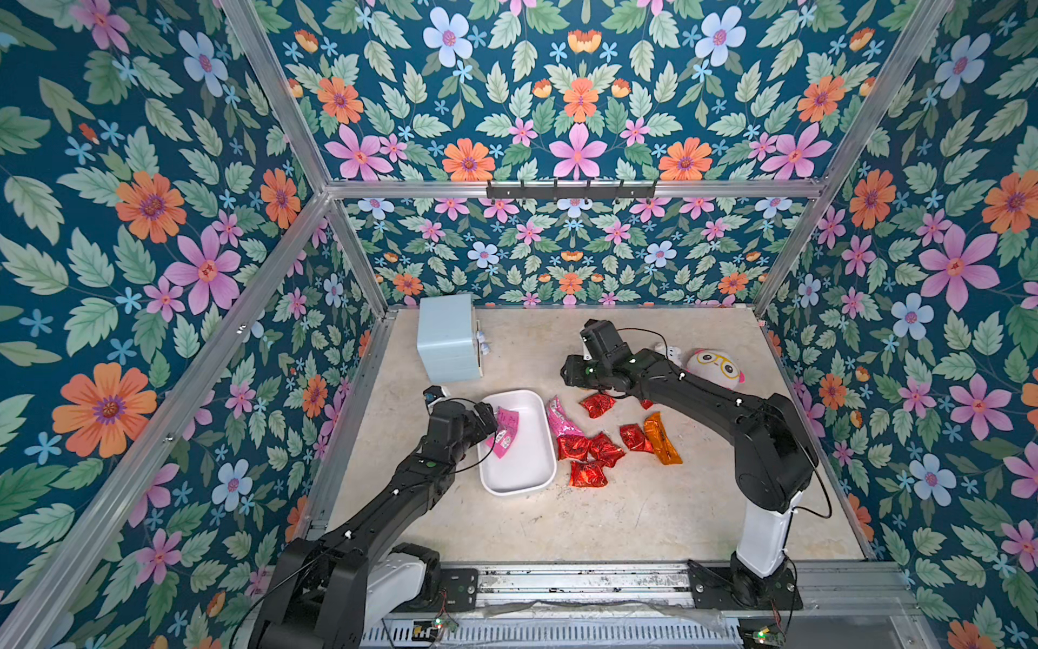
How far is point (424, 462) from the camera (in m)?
0.66
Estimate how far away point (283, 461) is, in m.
0.84
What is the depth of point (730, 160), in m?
0.91
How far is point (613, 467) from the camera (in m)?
0.89
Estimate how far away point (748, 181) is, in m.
0.95
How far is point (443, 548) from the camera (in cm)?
81.6
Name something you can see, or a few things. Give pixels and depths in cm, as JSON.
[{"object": "aluminium corner post", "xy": [850, 162], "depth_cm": 88.4}, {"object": "aluminium base rail", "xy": [523, 604], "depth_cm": 73.4}]
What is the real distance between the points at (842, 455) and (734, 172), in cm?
71.1
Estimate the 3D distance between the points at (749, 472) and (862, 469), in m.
0.57
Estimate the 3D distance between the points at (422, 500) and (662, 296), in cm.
92.2
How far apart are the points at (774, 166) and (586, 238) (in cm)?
47.2
